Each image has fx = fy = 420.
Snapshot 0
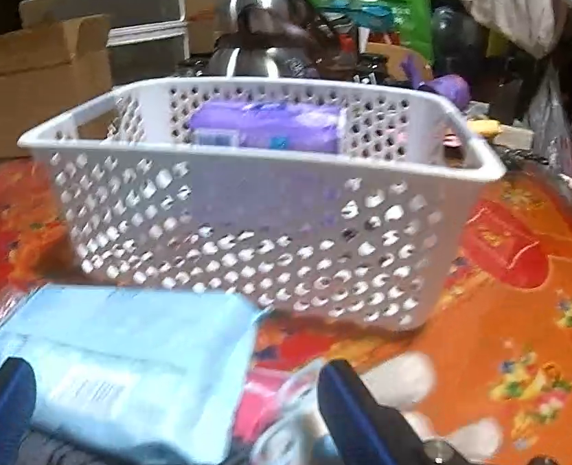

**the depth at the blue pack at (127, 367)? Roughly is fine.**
About 0.15 metres.

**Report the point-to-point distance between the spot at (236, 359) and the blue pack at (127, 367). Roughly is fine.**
About 0.05 metres.

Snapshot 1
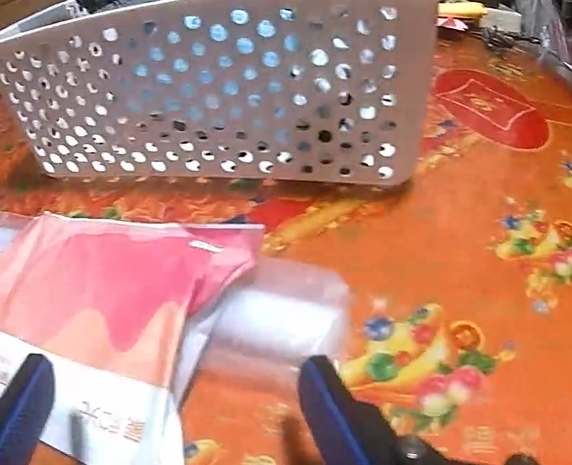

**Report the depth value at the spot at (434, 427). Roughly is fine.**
About 0.15 metres.

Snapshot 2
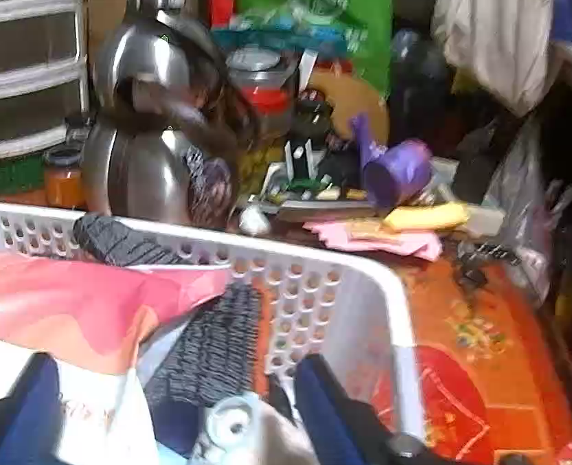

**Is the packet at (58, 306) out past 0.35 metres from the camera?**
No.

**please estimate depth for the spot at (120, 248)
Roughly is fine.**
About 0.22 metres.

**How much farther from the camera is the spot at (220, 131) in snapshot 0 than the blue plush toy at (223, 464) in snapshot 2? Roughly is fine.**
0.18 metres.

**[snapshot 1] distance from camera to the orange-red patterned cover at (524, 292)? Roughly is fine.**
About 0.19 metres.

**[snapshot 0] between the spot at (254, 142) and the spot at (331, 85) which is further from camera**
The spot at (331, 85).

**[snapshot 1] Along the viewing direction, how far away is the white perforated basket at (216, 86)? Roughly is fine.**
About 0.20 metres.

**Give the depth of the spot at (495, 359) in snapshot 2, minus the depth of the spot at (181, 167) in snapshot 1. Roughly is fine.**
0.12 metres.

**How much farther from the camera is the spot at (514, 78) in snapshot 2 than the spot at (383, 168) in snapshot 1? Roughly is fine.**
0.35 metres.

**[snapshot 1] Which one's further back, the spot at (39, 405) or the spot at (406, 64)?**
The spot at (406, 64).

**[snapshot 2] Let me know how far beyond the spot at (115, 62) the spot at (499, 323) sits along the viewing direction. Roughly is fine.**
About 0.09 metres.

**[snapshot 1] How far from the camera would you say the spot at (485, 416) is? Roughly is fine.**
About 0.15 metres.

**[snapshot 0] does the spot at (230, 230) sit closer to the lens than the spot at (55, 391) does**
No.

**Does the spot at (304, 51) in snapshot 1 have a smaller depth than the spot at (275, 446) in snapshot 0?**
No.

